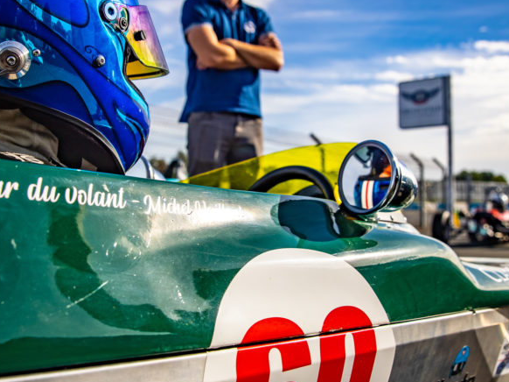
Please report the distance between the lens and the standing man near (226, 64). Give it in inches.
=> About 123.8in.
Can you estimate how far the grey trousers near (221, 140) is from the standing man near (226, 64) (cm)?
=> Close to 34.2cm.
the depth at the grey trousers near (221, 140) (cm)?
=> Approximately 322.4cm.
